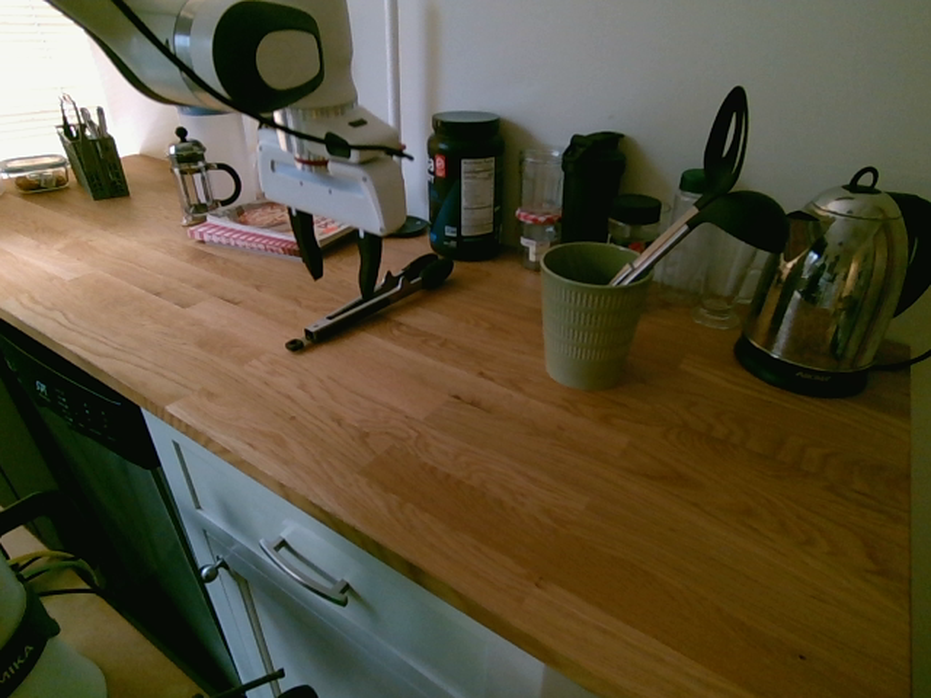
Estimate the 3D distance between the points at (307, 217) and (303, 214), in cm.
0.8
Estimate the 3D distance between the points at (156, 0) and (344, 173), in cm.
21.6
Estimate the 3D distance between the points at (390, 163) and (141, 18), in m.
0.25
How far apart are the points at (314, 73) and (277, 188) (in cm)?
19.8
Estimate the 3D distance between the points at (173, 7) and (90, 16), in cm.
6.4
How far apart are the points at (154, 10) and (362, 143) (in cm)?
20.2
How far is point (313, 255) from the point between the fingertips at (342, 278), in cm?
4.7
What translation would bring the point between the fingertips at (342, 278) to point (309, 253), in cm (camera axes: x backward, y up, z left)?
0.4, 3.1, 4.2
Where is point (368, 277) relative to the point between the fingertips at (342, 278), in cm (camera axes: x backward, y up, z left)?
3.7, -0.3, -4.0
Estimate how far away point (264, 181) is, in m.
0.70
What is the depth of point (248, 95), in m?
0.49
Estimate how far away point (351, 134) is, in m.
0.57
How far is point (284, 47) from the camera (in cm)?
48.7
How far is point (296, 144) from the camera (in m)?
0.60
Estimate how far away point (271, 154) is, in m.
0.67
